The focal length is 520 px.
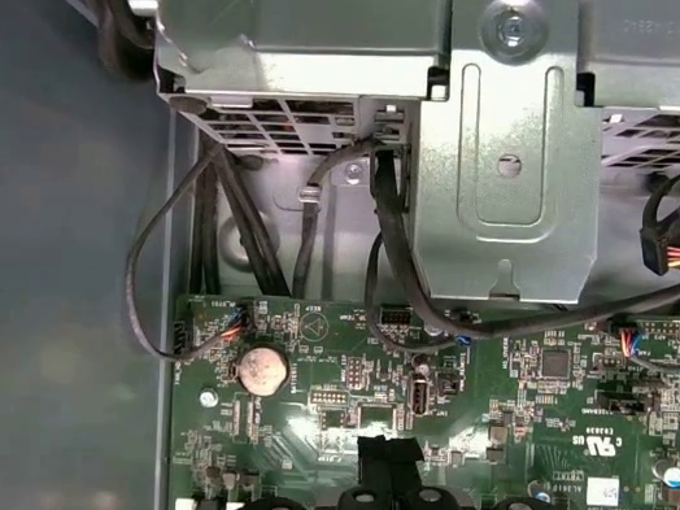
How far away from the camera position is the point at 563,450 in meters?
0.21

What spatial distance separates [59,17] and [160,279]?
10.5 centimetres

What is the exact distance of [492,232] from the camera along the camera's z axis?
0.442 feet

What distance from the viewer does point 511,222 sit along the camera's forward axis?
13.4 cm

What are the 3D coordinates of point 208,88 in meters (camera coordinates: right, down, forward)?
(-0.036, -0.046, 0.141)

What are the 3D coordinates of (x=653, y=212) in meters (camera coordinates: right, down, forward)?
(0.118, -0.016, 0.189)

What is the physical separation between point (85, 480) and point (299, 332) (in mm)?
94

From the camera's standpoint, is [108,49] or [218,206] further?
[218,206]

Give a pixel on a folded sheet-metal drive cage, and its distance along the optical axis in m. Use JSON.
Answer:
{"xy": [508, 131], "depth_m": 0.134}

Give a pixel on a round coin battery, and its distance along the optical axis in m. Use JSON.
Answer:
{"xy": [262, 366], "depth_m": 0.214}

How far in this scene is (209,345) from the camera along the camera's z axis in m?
0.20

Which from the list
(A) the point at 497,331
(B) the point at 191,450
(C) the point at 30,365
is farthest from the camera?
(B) the point at 191,450

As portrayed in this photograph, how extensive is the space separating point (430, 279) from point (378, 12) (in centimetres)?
7.3

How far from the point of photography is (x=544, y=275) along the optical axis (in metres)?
0.13

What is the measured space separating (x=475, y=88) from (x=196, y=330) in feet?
0.50

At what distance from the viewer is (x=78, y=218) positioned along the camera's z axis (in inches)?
5.96

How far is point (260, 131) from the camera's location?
18.7 centimetres

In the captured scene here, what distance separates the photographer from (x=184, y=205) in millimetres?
231

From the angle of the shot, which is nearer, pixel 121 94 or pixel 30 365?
pixel 30 365
